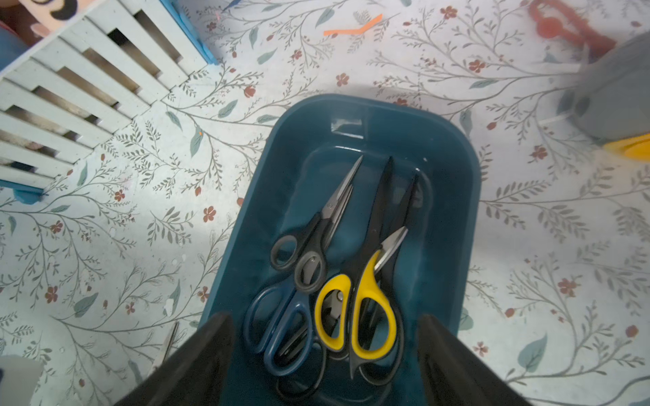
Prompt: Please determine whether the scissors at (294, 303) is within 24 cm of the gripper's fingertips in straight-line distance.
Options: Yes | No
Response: Yes

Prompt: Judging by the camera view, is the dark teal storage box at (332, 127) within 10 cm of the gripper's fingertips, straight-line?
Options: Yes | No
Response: No

